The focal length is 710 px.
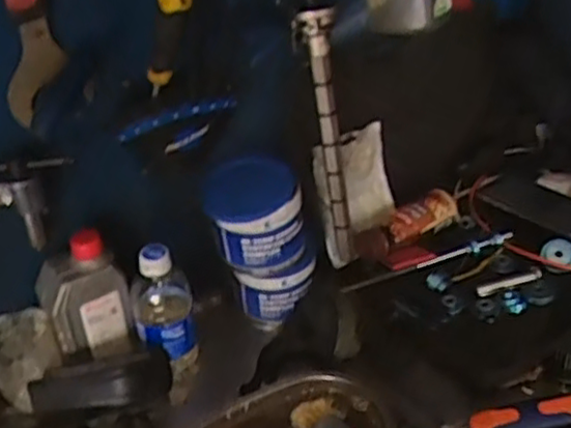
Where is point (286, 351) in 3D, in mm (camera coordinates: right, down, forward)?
(2, 155, 802)

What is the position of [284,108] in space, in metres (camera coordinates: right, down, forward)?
(0.000, -0.116, 0.785)

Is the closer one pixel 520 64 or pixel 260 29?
pixel 260 29

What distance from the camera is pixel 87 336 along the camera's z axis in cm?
76.1

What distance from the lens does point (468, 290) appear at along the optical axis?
80.8cm

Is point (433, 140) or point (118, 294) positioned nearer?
point (118, 294)

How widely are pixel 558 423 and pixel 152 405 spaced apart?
0.420 metres

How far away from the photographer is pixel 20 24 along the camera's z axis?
0.634 meters

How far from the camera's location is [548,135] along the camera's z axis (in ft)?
3.034

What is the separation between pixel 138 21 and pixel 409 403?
477mm

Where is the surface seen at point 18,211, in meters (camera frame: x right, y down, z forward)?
(-0.248, -0.002, 0.691)

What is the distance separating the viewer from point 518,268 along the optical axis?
32.21 inches

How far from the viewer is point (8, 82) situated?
65.0 centimetres

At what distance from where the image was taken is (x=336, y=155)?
80.4 cm

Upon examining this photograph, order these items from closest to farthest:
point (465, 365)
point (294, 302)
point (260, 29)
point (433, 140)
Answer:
point (260, 29) < point (465, 365) < point (294, 302) < point (433, 140)

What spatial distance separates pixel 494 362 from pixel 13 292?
0.501 m

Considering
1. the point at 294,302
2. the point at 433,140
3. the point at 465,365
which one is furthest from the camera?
the point at 433,140

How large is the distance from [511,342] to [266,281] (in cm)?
27.9

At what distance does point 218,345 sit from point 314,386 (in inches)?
5.33

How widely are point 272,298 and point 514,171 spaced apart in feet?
1.269

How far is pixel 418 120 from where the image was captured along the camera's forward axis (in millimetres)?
945

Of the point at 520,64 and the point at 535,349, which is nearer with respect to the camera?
the point at 535,349

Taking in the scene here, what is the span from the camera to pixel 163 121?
2.291 feet
